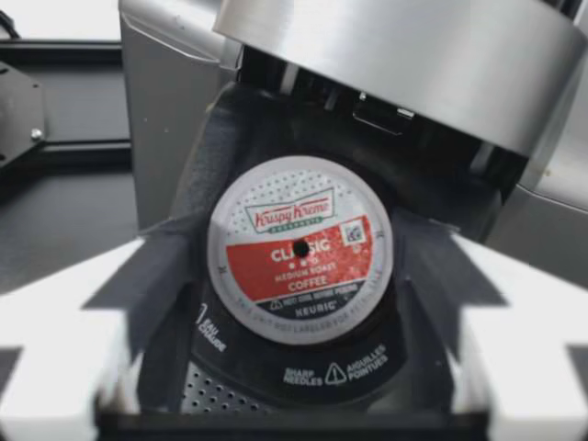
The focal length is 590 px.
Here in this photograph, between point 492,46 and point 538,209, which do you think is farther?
point 538,209

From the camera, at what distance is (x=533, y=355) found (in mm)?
62

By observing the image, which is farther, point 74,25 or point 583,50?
point 74,25

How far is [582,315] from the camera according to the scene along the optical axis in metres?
0.07

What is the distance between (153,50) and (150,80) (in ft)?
0.05

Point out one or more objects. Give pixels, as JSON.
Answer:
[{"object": "capsule container", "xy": [303, 363]}]

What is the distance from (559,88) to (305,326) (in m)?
0.09

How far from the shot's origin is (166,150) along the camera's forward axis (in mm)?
276

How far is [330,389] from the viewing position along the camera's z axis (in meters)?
0.15

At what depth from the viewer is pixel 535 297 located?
0.07 meters

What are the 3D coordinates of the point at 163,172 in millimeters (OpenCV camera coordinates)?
(-63, -28, 288)

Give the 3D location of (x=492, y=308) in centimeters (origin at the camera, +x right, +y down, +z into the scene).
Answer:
(2.4, 1.0, 7.1)

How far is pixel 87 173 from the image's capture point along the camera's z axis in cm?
54.8

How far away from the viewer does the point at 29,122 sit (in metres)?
0.53

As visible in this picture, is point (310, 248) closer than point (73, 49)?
Yes

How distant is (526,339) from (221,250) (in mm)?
71

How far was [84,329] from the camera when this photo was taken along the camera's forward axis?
0.220 feet

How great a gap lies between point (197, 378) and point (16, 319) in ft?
1.16
